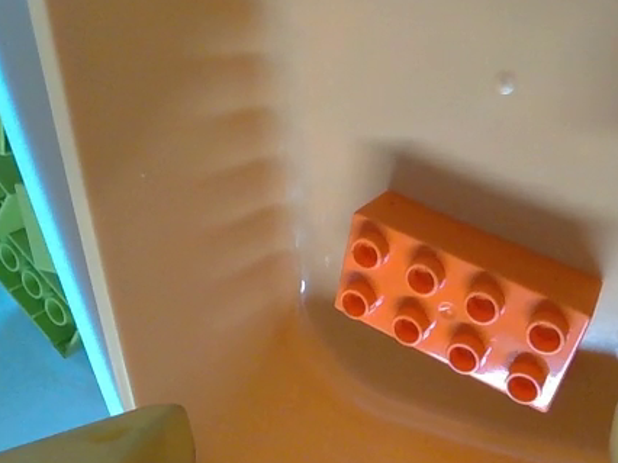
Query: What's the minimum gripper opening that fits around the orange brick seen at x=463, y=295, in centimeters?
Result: Around 3.4 centimeters.
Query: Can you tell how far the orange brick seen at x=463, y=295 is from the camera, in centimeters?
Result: Around 14.0 centimeters.
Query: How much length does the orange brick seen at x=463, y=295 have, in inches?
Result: Around 2.4 inches.
